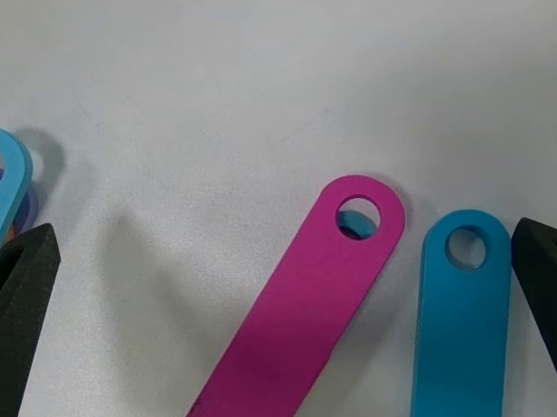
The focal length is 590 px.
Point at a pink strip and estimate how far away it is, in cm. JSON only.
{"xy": [253, 379], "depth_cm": 12.8}
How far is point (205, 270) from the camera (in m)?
0.14
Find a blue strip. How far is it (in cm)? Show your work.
Position in the image: (456, 368)
Endpoints: (412, 392), (503, 398)
Apparent size = sqrt((503 - 412)**2 + (398 - 392)**2) = 91 px
Actual size ~ 1.9 cm
Distance from the camera = focal length * actual size / apparent size = 590 * 1.9 / 91 = 12.3 cm
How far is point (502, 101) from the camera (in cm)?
13.3
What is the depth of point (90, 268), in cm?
14.9
